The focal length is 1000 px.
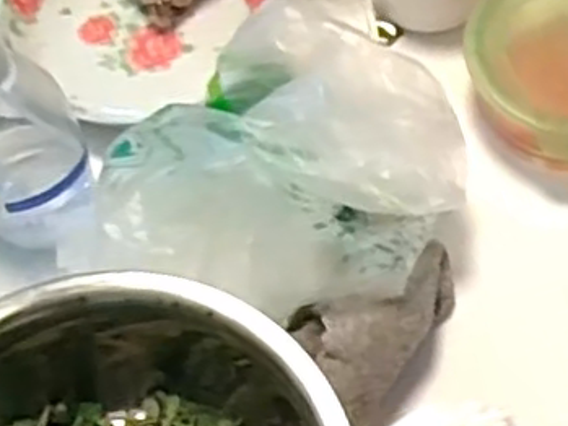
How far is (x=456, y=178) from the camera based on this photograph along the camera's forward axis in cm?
60.8

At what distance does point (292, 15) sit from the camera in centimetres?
61.9

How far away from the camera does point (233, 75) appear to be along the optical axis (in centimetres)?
66.2

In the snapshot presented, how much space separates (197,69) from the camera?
72.9 centimetres

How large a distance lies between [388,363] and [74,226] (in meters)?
0.20

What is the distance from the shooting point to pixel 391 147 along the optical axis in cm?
60.3

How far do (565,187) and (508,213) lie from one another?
4.5 cm

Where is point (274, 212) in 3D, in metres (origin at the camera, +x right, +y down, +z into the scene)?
(-0.005, 0.000, 0.553)

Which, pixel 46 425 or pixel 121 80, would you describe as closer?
pixel 46 425

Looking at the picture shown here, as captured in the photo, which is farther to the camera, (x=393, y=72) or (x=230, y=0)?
(x=230, y=0)

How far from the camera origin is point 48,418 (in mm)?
587

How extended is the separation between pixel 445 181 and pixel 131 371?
221mm

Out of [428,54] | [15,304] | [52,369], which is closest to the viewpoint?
[15,304]

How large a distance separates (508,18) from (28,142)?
0.33m

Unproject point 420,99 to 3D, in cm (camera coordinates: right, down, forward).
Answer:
(8.3, -6.9, 61.1)

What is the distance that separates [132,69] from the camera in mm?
726

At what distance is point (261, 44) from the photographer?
0.67 metres

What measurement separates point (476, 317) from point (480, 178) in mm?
103

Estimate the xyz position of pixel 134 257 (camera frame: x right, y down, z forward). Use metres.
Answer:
(-0.082, 0.025, 0.557)

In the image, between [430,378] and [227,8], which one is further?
[227,8]

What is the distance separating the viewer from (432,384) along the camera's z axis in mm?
602

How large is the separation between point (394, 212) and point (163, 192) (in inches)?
5.46

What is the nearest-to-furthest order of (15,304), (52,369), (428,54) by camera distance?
(15,304)
(52,369)
(428,54)
